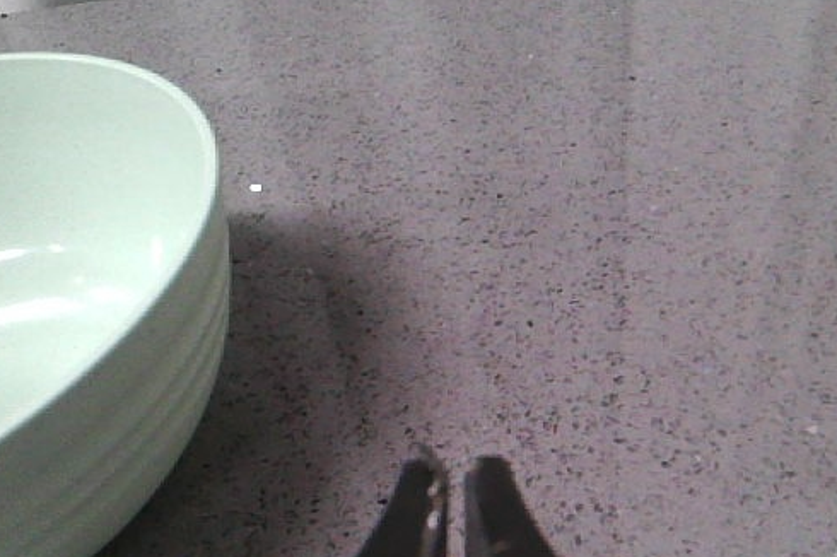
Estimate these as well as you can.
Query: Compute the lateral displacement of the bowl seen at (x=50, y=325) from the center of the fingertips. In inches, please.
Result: 5.5 to the left
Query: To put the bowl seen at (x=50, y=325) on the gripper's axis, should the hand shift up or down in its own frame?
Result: down
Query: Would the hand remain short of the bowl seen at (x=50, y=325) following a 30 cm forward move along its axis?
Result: no
